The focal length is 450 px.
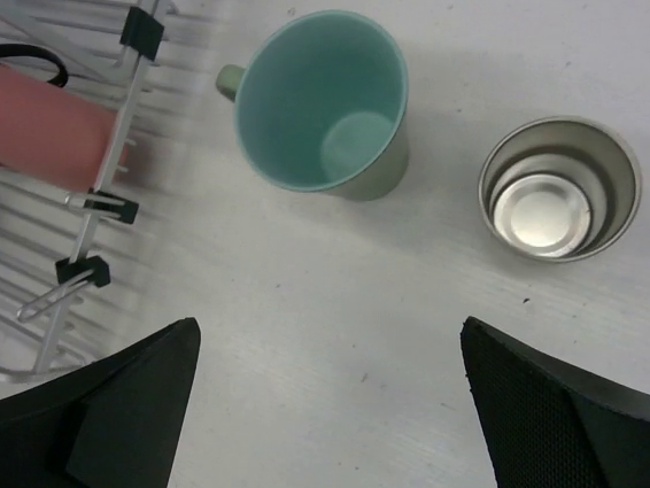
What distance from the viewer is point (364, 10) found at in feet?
1.244

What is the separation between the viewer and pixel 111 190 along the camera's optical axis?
1.474ft

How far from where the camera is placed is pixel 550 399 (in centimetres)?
8.6

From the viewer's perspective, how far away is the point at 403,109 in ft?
0.788

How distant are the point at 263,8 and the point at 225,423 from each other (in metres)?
0.366

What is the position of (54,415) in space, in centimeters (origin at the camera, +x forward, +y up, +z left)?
(7.2, -2.8, 4.4)

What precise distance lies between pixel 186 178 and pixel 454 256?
24.9 centimetres

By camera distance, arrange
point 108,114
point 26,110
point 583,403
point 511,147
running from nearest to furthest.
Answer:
point 583,403 → point 511,147 → point 26,110 → point 108,114

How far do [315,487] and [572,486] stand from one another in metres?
0.302

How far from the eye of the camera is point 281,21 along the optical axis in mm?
406

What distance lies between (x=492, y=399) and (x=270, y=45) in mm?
240

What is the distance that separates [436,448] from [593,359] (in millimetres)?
121

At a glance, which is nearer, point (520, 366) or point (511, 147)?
point (520, 366)

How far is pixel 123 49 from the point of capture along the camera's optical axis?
0.353 m

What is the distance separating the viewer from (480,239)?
32.2 centimetres

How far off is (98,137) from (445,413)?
0.338m

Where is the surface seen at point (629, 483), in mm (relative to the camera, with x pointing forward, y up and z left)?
(63, -35, -44)

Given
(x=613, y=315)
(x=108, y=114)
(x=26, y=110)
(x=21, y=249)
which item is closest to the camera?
(x=613, y=315)

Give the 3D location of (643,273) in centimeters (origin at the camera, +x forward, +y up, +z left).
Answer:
(28.4, -1.9, -20.6)

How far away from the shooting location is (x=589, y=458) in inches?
2.87

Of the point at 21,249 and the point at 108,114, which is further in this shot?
the point at 21,249

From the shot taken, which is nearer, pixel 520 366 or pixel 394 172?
pixel 520 366

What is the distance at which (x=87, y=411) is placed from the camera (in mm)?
81
